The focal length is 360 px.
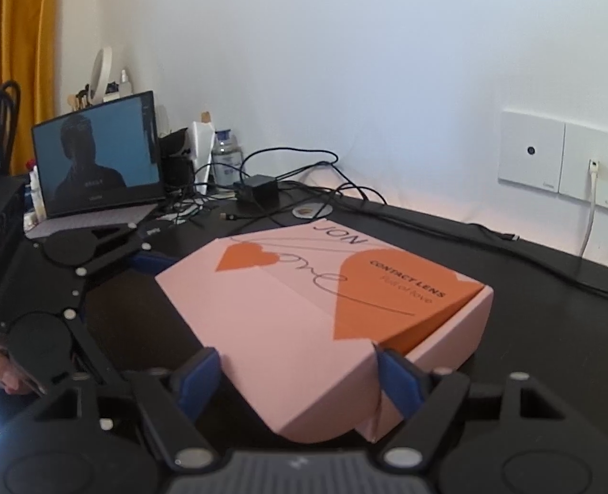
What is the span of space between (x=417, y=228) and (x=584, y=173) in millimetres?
233

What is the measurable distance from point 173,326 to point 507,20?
0.510 m

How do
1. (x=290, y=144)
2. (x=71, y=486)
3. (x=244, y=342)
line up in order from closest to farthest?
1. (x=71, y=486)
2. (x=244, y=342)
3. (x=290, y=144)

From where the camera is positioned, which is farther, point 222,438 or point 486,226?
point 486,226

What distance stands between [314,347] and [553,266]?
33.7 cm

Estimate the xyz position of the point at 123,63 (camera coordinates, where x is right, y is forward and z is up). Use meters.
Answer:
(-0.674, 1.082, 0.706)

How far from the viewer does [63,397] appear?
0.221 ft

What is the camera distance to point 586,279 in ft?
0.963

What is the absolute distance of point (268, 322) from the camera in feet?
0.504

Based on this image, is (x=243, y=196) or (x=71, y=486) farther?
(x=243, y=196)

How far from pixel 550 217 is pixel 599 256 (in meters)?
0.084

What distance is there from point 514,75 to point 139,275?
523 millimetres

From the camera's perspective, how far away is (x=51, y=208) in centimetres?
69.8

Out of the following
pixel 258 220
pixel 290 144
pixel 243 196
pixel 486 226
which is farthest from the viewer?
pixel 290 144

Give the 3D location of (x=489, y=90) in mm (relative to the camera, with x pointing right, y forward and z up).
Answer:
(234, 371, 200)

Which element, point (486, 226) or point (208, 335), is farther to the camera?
point (486, 226)

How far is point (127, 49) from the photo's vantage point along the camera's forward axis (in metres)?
1.025

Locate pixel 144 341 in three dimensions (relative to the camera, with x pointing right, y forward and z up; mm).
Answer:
(-142, 284, -82)

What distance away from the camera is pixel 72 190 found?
2.254ft

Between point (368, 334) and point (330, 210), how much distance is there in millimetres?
389

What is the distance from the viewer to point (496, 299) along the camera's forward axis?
0.291 metres

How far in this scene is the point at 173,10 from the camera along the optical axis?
761 mm

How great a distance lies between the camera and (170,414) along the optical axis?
67 mm
